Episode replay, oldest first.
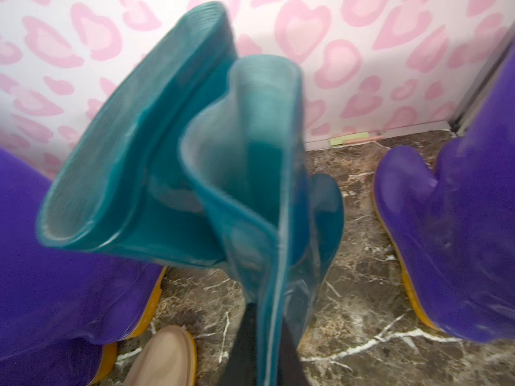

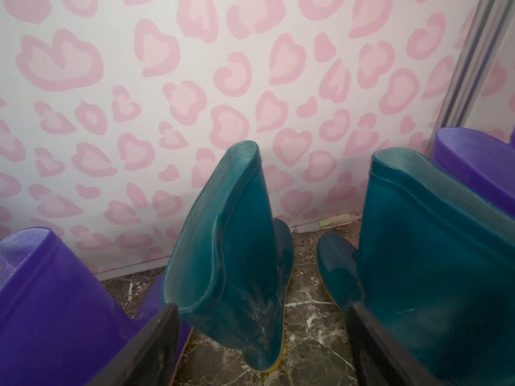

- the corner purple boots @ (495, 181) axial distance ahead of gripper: 9 cm
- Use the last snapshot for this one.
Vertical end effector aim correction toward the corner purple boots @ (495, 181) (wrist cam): up
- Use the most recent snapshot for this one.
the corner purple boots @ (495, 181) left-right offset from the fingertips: 17 cm to the right
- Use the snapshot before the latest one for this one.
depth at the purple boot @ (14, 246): 18 cm
